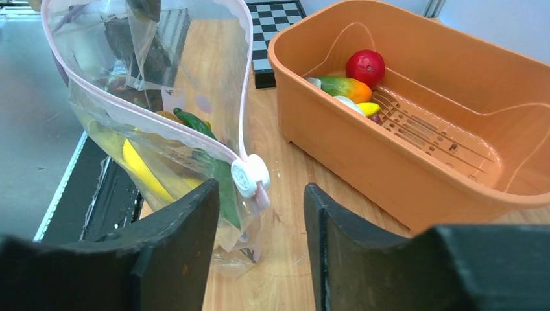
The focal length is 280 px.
**If the red fruit at (365, 66) were removed, would the number of items to the right of the gripper, from the camera's view, go down? Format: JSON**
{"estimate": "yes"}

**To push the orange basket at (399, 164) off the farther of the photo's left and right edges, which side of it do I poke, right or left? Format: JSON**
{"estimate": "right"}

